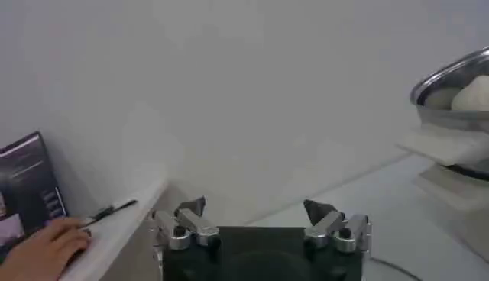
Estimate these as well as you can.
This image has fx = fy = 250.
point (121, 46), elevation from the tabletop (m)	0.536
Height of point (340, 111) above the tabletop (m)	0.174
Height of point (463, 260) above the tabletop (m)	0.000
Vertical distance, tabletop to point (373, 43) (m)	0.287
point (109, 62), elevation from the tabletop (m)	0.520
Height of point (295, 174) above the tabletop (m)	0.072
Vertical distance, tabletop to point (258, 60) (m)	0.366
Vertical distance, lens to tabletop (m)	0.352
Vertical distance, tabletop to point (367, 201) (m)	0.000
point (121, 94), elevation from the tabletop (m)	0.444
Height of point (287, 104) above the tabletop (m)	0.246
